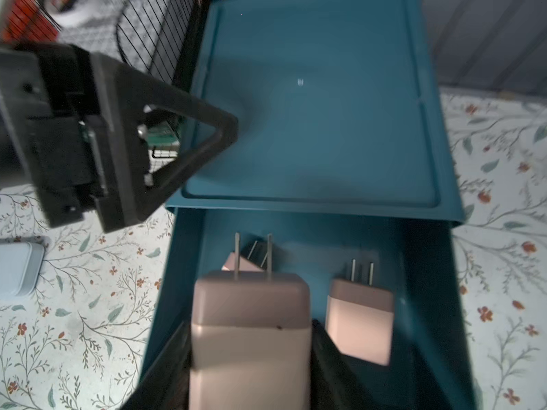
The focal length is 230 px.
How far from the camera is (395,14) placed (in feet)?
0.640

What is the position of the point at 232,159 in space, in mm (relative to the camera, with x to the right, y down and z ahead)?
(-30, -31, 163)

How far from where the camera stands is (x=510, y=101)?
408mm

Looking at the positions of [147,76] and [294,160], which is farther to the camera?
[294,160]

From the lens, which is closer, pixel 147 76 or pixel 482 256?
pixel 147 76

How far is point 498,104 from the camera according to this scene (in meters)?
0.409

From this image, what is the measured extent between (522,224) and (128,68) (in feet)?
1.569

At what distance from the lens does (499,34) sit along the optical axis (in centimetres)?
34.7

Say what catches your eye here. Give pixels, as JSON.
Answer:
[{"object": "held pink plug", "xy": [250, 354]}]

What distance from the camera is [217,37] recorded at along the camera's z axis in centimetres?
19.8

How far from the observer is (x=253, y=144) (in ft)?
0.544

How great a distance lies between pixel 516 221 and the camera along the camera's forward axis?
1.131 ft

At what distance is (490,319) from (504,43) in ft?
1.173

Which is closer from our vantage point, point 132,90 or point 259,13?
point 132,90

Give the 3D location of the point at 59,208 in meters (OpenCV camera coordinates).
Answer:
(-0.093, 0.002, 0.092)

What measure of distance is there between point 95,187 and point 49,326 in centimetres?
44.4

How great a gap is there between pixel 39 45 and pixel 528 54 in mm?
555

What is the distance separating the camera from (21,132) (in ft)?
0.258
